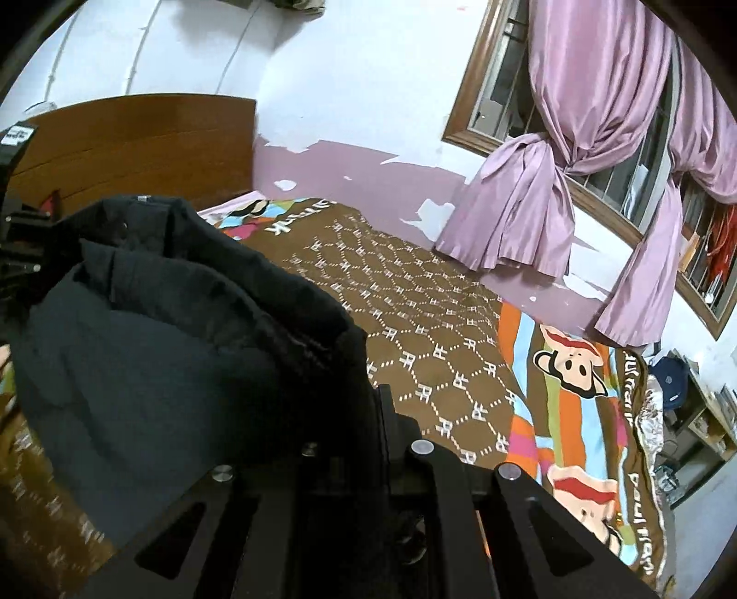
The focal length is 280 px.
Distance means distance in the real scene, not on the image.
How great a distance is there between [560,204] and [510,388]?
741mm

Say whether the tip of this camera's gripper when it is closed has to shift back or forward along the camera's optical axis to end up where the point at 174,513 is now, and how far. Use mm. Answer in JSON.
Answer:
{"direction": "back", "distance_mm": 84}

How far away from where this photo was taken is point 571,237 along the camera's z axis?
2.563 ft

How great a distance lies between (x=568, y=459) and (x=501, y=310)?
493mm

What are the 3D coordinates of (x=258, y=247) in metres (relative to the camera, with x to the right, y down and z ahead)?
(-0.291, -0.203, 0.726)

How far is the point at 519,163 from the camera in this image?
2.440ft

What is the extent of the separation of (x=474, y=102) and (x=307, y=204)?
0.733 meters

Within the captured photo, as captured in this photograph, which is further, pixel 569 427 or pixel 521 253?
pixel 521 253

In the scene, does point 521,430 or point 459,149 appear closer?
point 521,430

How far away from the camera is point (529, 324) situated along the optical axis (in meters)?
0.805

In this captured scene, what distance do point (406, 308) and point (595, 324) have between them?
840 millimetres

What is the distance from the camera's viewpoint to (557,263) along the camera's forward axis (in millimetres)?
830

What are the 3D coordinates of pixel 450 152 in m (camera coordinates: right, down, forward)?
(0.317, -0.617, 0.871)

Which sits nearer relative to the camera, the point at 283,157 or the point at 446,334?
the point at 446,334

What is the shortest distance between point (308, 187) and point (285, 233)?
1.635ft

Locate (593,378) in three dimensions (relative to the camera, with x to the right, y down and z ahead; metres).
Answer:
(0.766, 0.193, 0.704)

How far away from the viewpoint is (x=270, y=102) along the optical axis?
99.3 cm

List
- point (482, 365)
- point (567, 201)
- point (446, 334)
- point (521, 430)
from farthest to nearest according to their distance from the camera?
point (567, 201), point (446, 334), point (482, 365), point (521, 430)

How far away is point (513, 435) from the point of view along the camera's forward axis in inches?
15.85

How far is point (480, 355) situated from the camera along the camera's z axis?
527mm

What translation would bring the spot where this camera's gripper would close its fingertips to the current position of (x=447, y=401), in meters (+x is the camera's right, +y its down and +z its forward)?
(0.141, 0.100, 0.326)

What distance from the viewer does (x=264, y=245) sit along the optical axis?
0.740 m

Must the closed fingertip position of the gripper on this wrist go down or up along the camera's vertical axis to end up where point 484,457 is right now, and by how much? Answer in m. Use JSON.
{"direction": "down", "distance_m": 0.172}

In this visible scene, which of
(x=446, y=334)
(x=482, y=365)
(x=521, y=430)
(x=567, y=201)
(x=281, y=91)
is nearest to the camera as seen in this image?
(x=521, y=430)

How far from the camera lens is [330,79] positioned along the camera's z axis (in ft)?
2.830

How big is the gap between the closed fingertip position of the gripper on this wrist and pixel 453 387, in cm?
38.7

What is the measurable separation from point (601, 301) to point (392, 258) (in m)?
0.884
